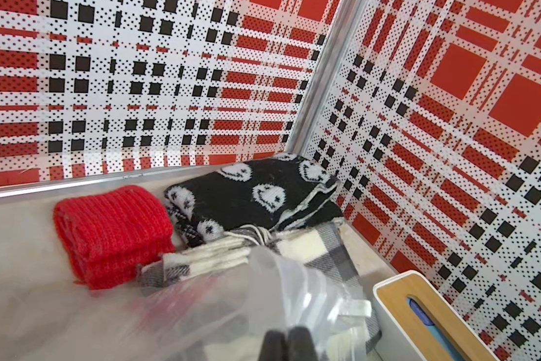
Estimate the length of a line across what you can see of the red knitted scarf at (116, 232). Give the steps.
Real span ≈ 11.9 cm
Endpoints: (102, 194), (133, 280)
Span in the image = sqrt((133 - 102)^2 + (280 - 194)^2) = 91 px
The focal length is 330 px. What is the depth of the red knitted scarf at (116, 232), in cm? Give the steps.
Depth = focal length * real span / span in the image = 330 * 11.9 / 91 = 43.2 cm
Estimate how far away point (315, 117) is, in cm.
82.3
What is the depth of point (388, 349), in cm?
44.0
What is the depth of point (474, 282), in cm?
59.8
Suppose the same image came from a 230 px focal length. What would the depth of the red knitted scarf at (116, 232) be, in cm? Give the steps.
Depth = focal length * real span / span in the image = 230 * 11.9 / 91 = 30.1 cm
